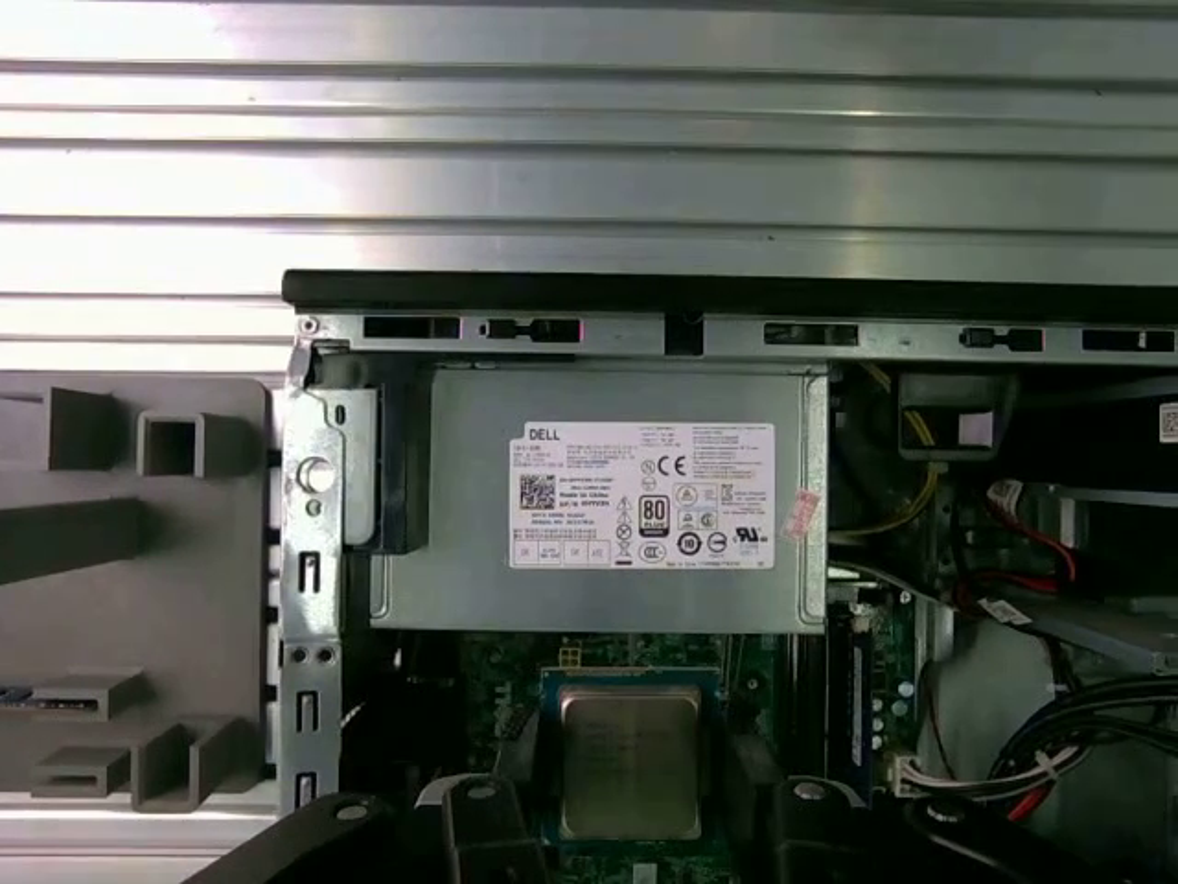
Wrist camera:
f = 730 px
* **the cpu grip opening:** 28 millimeters
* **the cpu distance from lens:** 150 millimeters
